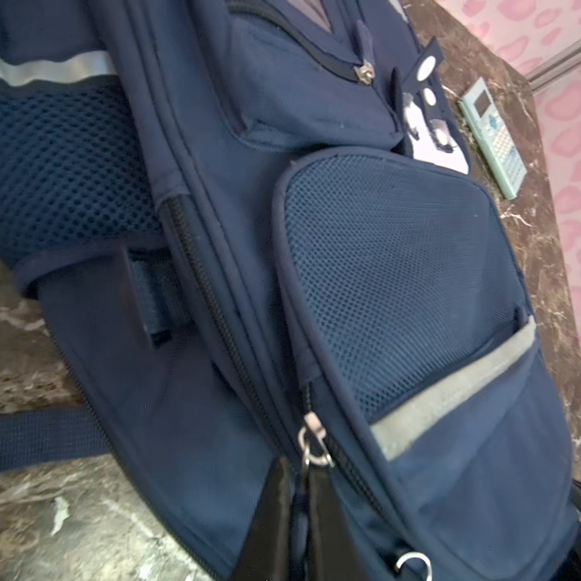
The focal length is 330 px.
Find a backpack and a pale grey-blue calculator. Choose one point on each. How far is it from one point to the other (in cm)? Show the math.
Backpack: pixel (235, 214), depth ≈ 11.7 cm
Pale grey-blue calculator: pixel (477, 103), depth ≈ 46.7 cm
Difference in the image plane ≈ 36.0 cm
Depth difference = 46.7 - 11.7 = 35.0 cm
Total distance = √(difference in the image plane² + depth difference²) = √(36.0² + 35.0²) = 50.2 cm
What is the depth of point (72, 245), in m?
0.128
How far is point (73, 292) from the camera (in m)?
0.136
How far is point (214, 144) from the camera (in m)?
0.123
